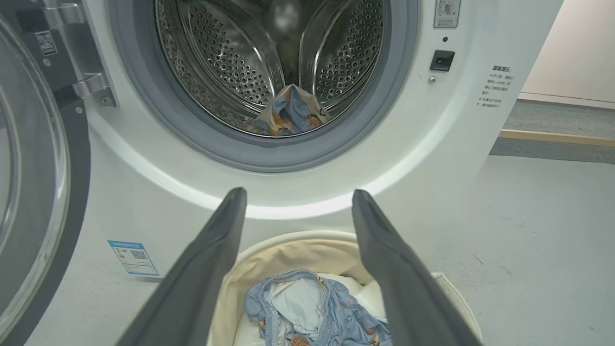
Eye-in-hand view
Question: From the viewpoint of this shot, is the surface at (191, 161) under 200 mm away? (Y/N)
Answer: N

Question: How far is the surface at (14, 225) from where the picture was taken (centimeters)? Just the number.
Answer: 21.4

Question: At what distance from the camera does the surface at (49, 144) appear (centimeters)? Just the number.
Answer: 19.9

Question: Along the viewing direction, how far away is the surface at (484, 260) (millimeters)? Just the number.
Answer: 676

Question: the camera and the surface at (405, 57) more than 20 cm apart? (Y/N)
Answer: Y

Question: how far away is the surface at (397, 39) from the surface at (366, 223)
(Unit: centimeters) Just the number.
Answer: 26.3

